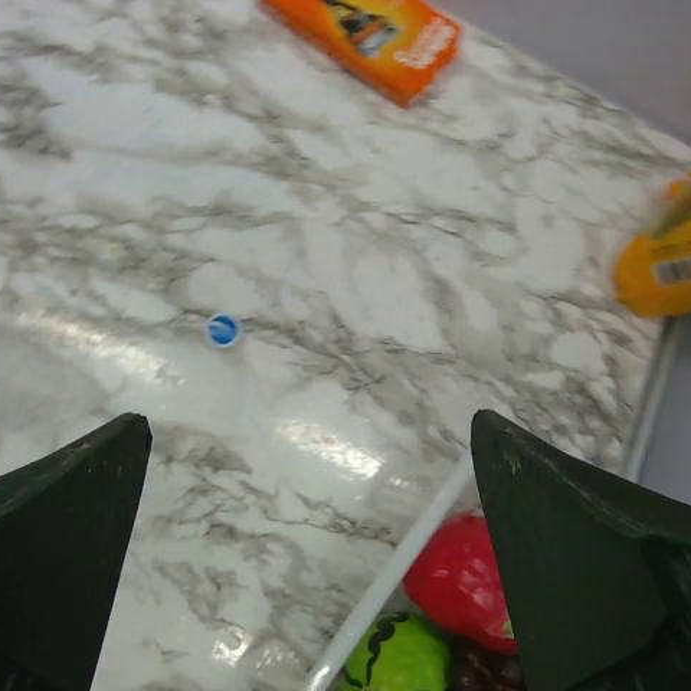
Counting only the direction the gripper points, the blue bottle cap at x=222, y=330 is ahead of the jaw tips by 230 mm.
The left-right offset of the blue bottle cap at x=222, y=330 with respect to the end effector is 81 mm to the left.
